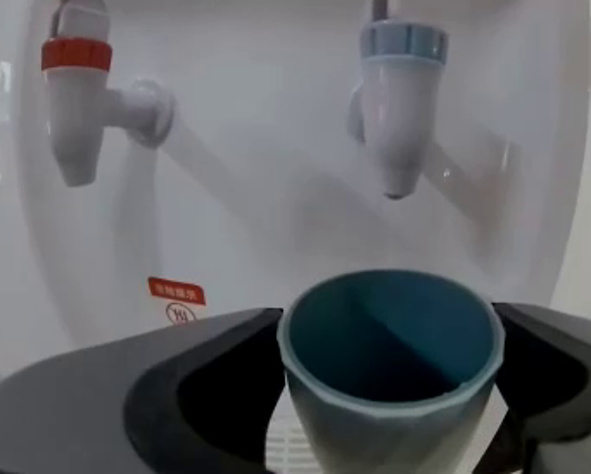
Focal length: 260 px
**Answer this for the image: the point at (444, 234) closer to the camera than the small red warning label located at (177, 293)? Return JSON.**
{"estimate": true}

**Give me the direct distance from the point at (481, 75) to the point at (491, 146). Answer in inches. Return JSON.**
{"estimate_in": 1.4}

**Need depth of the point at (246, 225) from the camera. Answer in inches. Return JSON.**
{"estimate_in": 5.4}

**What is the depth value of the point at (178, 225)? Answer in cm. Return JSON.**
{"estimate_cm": 14.7}

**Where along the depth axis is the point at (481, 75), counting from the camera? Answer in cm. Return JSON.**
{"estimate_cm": 8.1}

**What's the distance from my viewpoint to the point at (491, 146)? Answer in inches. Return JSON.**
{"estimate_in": 3.6}

